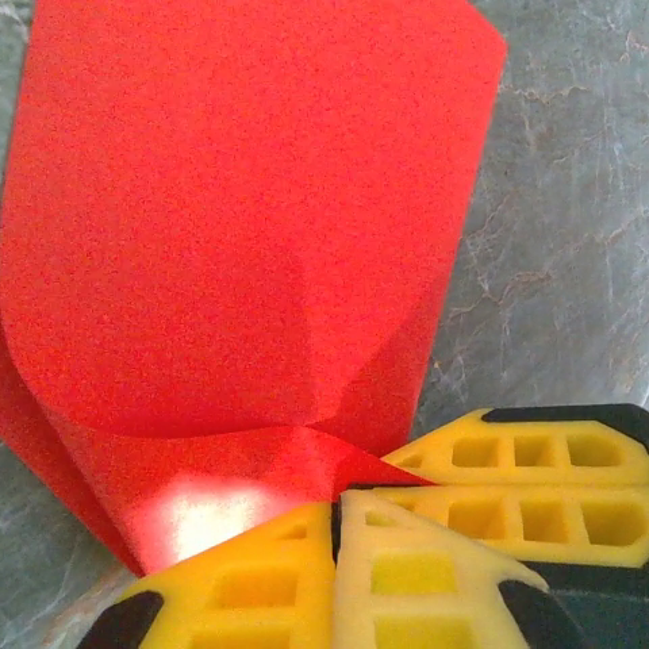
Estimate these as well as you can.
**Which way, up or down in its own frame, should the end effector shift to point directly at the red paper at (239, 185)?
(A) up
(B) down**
A

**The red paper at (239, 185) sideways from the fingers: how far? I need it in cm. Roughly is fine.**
2 cm left

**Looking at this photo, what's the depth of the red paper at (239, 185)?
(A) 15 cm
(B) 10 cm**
B

